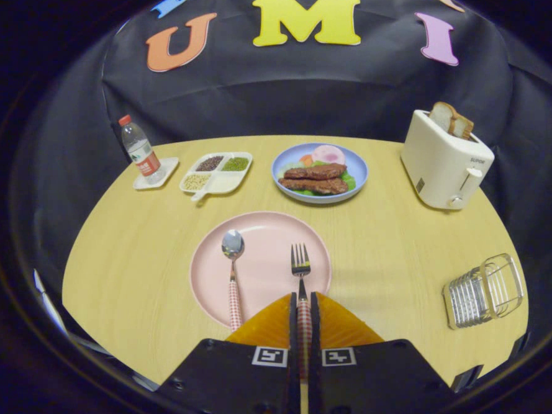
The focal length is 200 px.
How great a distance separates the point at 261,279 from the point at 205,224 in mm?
166

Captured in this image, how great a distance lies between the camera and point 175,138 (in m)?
0.765

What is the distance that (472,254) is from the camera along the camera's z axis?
22.6cm

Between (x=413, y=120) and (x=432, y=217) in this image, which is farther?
(x=413, y=120)

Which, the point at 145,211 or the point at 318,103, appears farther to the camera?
the point at 318,103

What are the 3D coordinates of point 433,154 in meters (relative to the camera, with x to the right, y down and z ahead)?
(0.285, -0.116, 0.273)

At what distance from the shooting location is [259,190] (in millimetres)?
415

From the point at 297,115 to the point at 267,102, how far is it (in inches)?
4.85

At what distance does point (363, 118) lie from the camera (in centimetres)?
61.2

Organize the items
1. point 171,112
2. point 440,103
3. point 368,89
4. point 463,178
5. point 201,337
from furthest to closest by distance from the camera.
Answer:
point 171,112 → point 368,89 → point 440,103 → point 463,178 → point 201,337

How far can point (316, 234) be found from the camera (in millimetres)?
285

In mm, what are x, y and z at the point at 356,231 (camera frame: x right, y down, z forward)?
(134, 47, 314)

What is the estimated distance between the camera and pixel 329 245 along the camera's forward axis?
30.0 cm

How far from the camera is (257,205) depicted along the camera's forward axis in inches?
15.10

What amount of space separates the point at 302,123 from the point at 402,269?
2.091 feet

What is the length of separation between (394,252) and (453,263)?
0.408 feet

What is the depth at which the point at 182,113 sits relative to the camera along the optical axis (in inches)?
26.40

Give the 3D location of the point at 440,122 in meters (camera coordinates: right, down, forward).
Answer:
(0.336, -0.215, 0.277)

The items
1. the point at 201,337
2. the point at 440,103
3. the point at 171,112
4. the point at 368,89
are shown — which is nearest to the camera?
the point at 201,337

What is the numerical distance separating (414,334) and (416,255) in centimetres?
15.4

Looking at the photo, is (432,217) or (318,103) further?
(318,103)

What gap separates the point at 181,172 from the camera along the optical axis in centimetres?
50.7

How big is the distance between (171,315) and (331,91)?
79.6 cm
